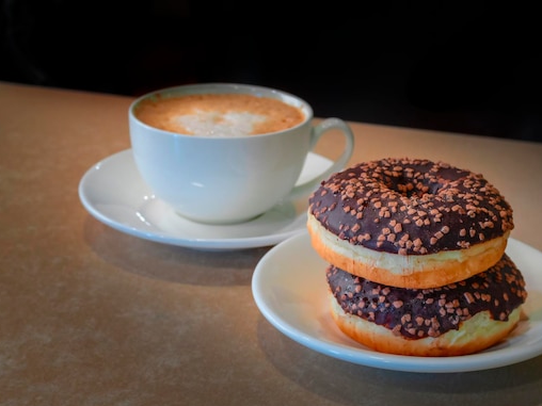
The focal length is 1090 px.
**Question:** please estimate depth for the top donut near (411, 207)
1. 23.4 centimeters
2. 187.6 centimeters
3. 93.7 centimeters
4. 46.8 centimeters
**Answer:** 4

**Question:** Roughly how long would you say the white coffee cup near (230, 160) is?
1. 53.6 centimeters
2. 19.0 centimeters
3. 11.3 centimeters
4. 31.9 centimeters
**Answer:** 3

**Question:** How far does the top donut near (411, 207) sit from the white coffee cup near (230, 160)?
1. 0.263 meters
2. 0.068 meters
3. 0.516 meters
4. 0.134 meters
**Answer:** 4

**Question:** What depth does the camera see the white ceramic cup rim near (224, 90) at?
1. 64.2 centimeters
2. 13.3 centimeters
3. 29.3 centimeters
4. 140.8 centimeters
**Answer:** 1

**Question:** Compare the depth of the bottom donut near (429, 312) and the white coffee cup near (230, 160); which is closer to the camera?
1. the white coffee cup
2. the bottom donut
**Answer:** 2

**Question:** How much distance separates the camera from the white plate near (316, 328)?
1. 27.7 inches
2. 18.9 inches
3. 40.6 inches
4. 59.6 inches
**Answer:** 2

